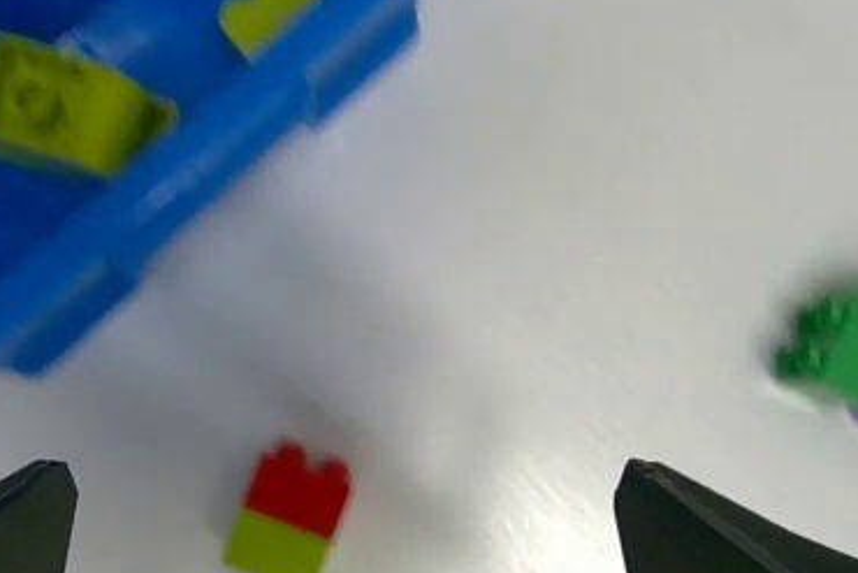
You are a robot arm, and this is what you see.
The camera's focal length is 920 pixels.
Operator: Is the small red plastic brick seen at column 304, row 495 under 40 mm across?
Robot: yes
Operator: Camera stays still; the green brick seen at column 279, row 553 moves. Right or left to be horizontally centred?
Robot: right
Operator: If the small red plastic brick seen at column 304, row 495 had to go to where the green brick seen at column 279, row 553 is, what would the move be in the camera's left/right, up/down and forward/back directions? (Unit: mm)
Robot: 8 mm left / 18 mm down / 1 mm back
